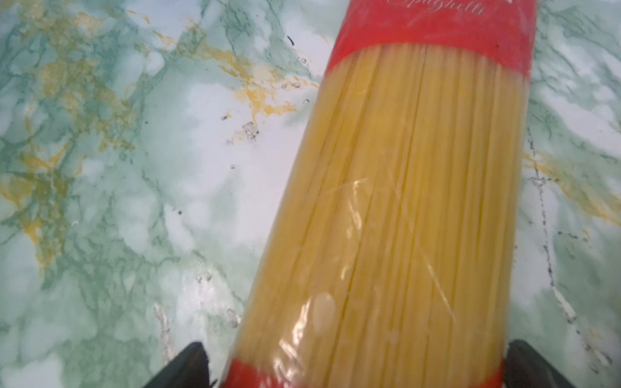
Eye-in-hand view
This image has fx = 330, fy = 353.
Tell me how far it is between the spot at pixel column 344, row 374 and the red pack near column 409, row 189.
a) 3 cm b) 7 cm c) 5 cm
c
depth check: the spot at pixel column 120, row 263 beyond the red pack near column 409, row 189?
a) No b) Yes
b
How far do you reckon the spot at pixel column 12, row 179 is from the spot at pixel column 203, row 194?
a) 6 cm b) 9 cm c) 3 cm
b
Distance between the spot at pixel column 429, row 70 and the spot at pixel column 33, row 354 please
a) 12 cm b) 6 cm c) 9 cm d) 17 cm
d
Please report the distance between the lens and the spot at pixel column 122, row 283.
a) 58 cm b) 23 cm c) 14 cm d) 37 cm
c
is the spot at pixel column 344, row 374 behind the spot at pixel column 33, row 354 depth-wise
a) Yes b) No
b
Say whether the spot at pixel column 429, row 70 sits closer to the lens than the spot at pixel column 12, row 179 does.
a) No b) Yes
b
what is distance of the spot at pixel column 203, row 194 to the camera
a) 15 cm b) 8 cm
a
